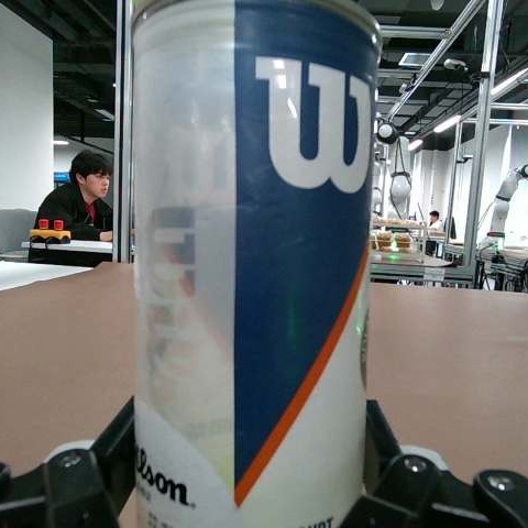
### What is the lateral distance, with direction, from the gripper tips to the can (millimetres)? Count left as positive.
-5

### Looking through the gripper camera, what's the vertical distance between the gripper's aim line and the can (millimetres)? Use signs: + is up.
69

